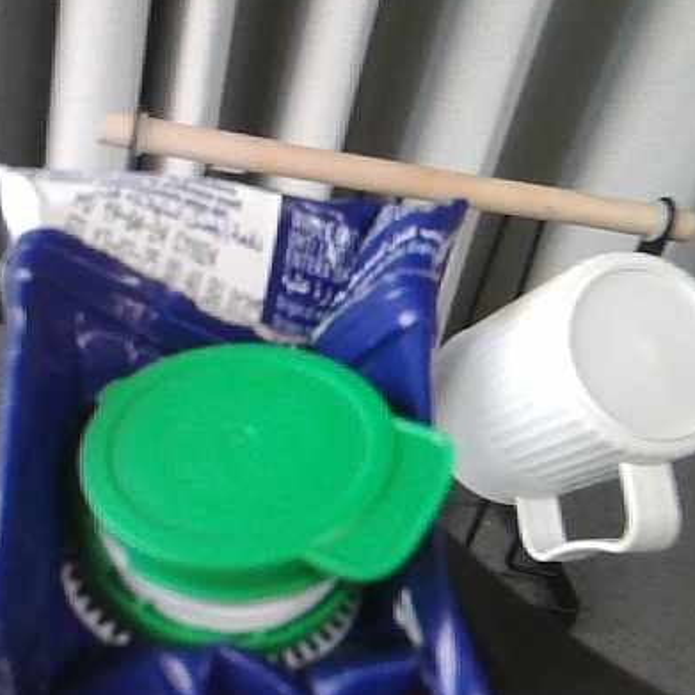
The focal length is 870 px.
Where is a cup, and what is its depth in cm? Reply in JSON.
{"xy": [601, 377], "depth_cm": 29.4}
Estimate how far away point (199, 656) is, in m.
0.076
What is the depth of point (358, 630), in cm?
8.4
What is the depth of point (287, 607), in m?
0.078
